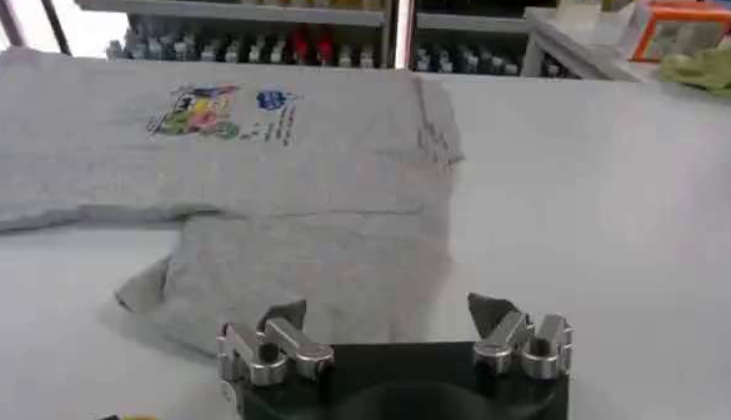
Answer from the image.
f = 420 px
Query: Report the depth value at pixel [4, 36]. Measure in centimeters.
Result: Roughly 188.9 cm
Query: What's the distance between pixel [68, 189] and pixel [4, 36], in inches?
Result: Roughly 86.0 in
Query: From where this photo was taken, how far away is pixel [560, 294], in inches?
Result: Roughly 10.7 in
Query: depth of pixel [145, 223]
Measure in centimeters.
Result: Roughly 31.4 cm
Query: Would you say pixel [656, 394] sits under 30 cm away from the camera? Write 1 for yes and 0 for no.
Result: 1
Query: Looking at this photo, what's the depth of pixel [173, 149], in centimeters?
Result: Roughly 39.9 cm
